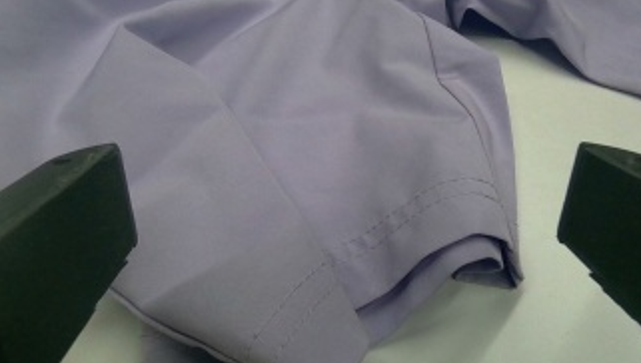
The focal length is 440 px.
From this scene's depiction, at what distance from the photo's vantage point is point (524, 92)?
18.4 cm

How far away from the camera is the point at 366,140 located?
0.16m

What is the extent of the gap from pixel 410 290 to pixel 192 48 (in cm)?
14.2

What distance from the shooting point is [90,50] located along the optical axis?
0.616ft

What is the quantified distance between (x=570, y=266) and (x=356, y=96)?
97 mm

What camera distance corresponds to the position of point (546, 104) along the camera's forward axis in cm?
18.0

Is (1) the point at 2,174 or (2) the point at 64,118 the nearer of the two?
(1) the point at 2,174

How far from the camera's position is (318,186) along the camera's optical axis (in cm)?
14.2

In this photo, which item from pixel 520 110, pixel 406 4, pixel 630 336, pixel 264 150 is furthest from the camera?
pixel 406 4

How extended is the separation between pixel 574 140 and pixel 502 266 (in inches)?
2.88

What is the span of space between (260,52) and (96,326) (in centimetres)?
12.8

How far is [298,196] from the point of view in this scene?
0.14m

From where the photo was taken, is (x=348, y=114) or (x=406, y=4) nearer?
(x=348, y=114)

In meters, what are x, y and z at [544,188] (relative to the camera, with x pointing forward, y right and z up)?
(0.151, 0.079, -0.002)

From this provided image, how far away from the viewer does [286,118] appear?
0.17 metres

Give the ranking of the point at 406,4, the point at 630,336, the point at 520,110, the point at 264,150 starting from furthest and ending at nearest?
the point at 406,4 → the point at 520,110 → the point at 264,150 → the point at 630,336

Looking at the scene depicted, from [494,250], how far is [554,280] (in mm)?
25

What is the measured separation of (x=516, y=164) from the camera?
0.16m

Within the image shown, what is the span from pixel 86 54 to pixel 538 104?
19.2cm

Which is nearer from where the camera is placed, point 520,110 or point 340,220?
point 340,220

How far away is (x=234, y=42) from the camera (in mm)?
196

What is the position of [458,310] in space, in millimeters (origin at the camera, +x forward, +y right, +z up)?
(121, 39, -36)

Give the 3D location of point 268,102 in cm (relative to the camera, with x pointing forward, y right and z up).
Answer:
(17.2, -2.0, 3.1)
